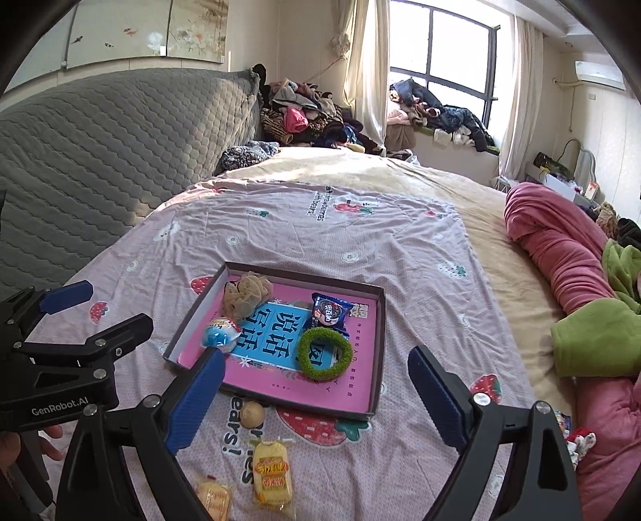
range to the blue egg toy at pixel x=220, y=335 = 307 mm
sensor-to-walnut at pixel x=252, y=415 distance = 259 mm
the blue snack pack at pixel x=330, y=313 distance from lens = 379 mm
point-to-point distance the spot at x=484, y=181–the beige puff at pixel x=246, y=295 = 2959 mm
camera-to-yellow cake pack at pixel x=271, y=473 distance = 198 mm
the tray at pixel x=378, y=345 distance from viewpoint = 354 mm
